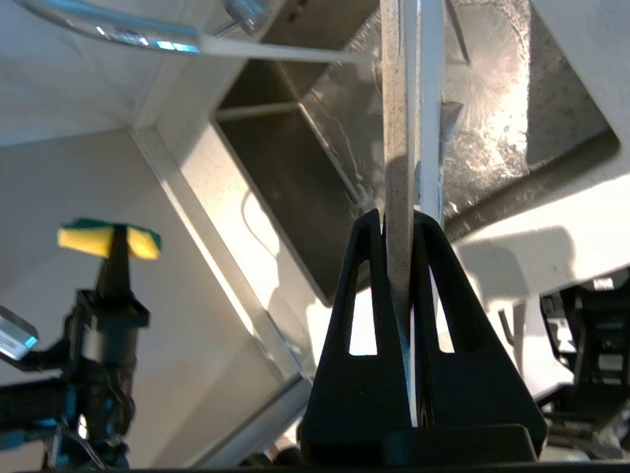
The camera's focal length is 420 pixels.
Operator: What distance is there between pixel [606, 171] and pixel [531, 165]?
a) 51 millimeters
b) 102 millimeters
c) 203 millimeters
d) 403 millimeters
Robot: c
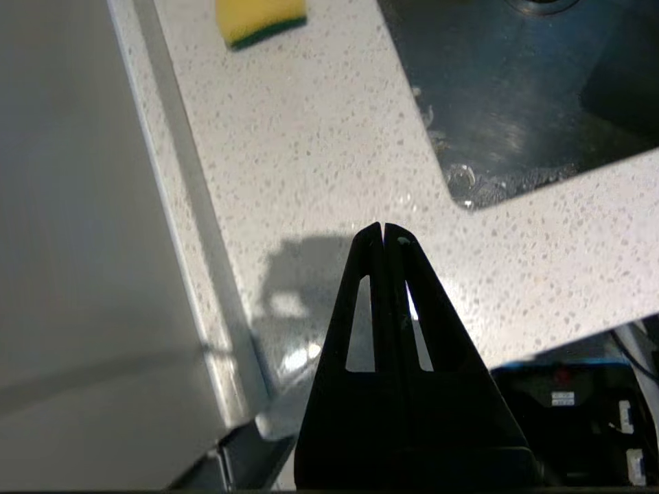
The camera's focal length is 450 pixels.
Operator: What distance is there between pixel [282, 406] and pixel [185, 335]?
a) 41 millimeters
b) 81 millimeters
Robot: b
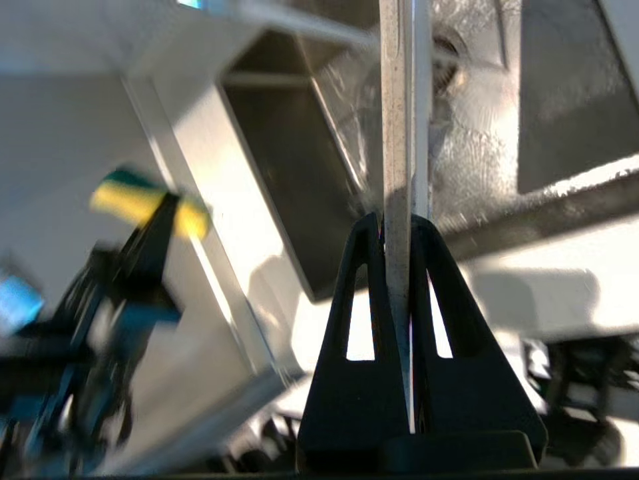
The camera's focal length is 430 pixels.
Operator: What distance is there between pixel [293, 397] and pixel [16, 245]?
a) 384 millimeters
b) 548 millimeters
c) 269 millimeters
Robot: b
